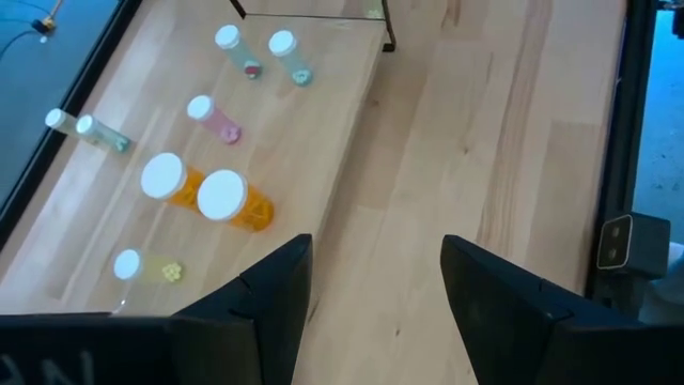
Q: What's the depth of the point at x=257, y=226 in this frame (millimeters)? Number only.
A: 341
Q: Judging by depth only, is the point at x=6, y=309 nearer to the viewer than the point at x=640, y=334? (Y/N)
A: N
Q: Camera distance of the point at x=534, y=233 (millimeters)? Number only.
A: 331
